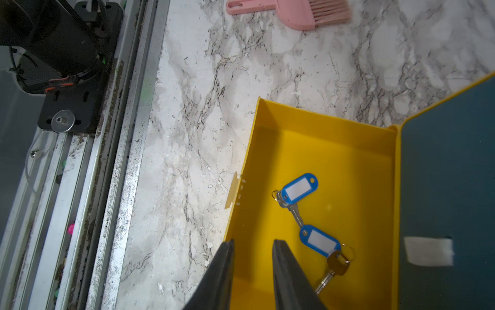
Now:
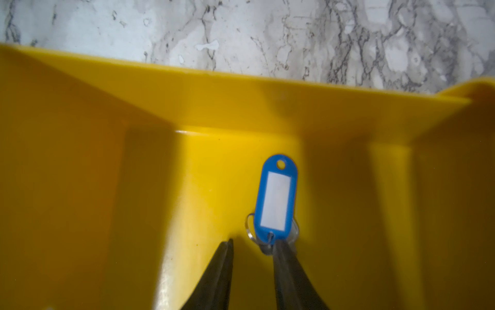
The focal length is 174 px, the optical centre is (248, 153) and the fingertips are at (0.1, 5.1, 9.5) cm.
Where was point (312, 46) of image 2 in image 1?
[349, 97]
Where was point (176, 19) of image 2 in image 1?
[282, 79]
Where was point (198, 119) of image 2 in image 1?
[290, 128]
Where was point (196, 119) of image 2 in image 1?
[289, 127]
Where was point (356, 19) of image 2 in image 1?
[377, 83]
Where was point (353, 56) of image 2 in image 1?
[374, 103]
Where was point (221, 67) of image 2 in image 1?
[301, 103]
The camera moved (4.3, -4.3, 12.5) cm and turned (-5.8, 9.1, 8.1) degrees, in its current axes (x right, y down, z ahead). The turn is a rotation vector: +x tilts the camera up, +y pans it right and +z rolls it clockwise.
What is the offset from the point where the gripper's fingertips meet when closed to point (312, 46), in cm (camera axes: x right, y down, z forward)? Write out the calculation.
In image 1: (349, 97)
Lens distortion: small
Corrected for the turn = (349, 97) rotated by (5.8, -9.1, -8.1) degrees = (309, 70)
Disparity in y = 70 - 46 = 24 px
Pixels from centre = 70 - 153 = -83 px
Depth = (focal length · move down - pixels from centre · move ahead) / disparity = (174 · (-4.3) - (-83) · 12.5) / 24 = (-748.2 - (-1037.5)) / 24 = 289.3 / 24 = 12.1 cm
Right of the camera ≈ 4.5 cm
Down from the camera ≈ -6.9 cm
Offset = (right, down, depth) - fingertips = (4.5, -6.9, 12.1) - (0.1, 5.1, 9.5) = (4.4, -12.0, 2.6) cm
Between the fingers? no
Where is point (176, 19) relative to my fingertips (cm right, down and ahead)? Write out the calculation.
In image 1: (282, 79)
Lens distortion: small
Corrected for the turn = (282, 79) rotated by (5.8, -9.1, -8.1) degrees = (243, 56)
Disparity in x = 243 - 176 = 67 px
Pixels from centre = 243 - 248 = -5 px
Depth = (focal length · move right - pixels from centre · move ahead) / disparity = (174 · 4.3 - (-5) · 12.5) / 67 = (748.2 - (-62.5)) / 67 = 810.7 / 67 = 12.1 cm
Right of the camera ≈ -5.0 cm
Down from the camera ≈ -8.8 cm
Offset = (right, down, depth) - fingertips = (-5.0, -8.8, 12.1) - (0.1, 5.1, 9.5) = (-5.1, -13.9, 2.6) cm
Between the fingers? no
